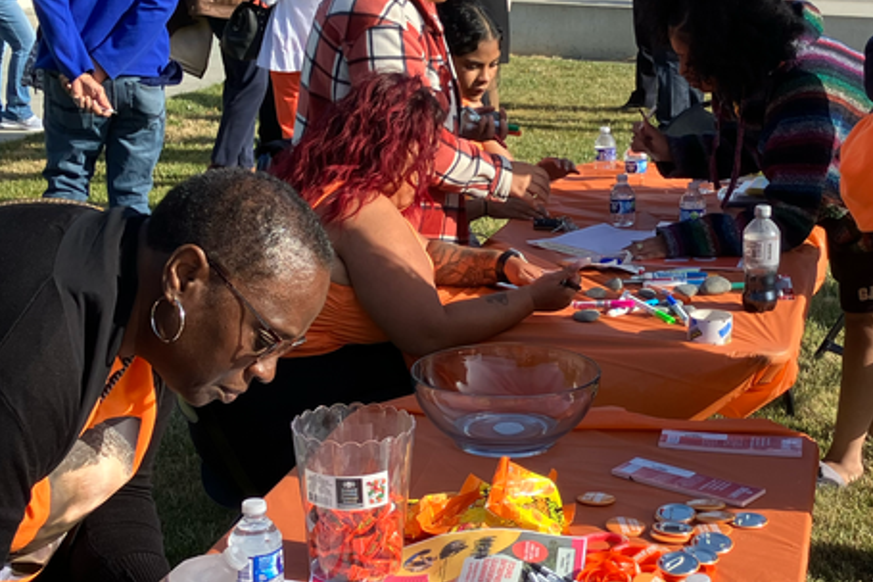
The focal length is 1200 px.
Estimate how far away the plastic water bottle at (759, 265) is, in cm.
301.8
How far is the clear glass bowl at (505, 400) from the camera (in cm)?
240.4
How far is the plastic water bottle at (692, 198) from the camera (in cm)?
383.6
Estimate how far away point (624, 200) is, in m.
3.938
